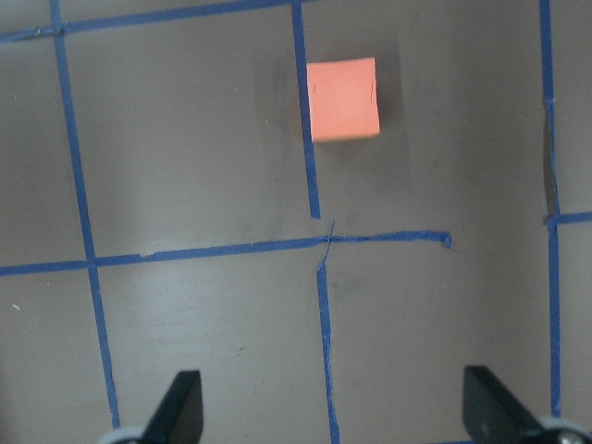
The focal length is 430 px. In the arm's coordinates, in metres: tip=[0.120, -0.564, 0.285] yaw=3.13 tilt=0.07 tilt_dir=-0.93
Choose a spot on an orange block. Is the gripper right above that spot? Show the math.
Orange block: at (342, 87)
Spot straight below the gripper: (323, 263)
Gap right in the picture ≈ 0.020 m
Gap up in the picture ≈ 0.166 m
Picture right, in the arm's axes = (cos(yaw), sin(yaw)) = (cos(3.13), sin(3.13)) = (-1.000, 0.012)
Picture up, in the arm's axes = (-sin(yaw), cos(yaw)) = (-0.012, -1.000)
Move = gap right * picture right + gap up * picture up = 0.020 * (-1.000, 0.012) + 0.166 * (-0.012, -1.000) = (-0.022, -0.166) m
Target = tip + move = (0.120, -0.564) + (-0.022, -0.166) = (0.098, -0.730) m
Distance to move = sqrt((-0.022)^2 + (-0.166)^2) = 0.167 m
Lined up (within 0.02 m)? 0.167 >= 0.02, so no
